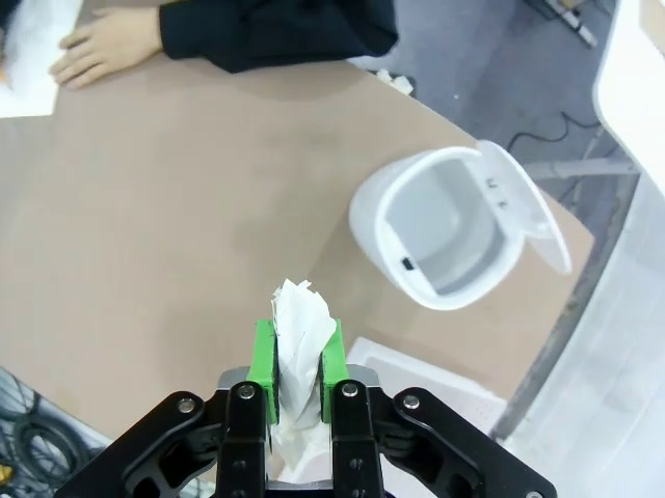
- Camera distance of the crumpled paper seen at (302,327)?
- 13.4cm
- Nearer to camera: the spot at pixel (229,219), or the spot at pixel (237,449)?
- the spot at pixel (237,449)
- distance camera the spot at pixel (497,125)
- 131.8cm
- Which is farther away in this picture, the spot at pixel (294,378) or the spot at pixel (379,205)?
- the spot at pixel (379,205)
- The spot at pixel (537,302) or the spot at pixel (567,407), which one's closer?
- the spot at pixel (537,302)
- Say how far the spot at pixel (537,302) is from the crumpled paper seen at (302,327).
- 46.8cm
